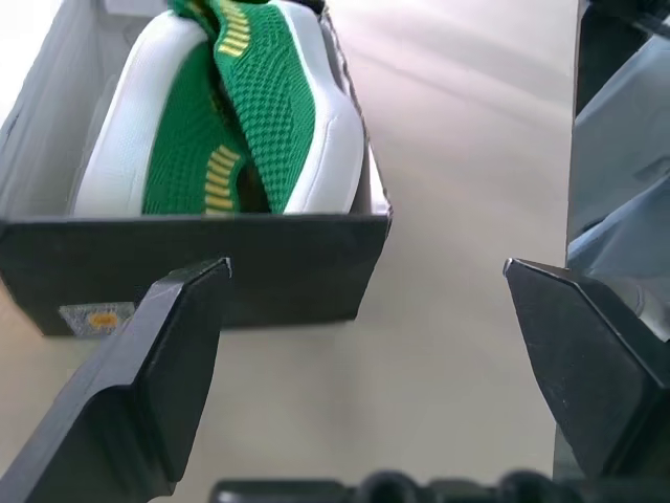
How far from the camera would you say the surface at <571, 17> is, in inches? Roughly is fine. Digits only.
17
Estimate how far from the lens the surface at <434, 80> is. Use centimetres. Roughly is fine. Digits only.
31
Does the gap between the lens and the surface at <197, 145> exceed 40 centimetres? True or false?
False.
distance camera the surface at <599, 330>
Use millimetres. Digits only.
69
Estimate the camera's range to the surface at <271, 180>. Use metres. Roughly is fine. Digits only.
0.16
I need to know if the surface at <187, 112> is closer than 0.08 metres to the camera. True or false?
False.
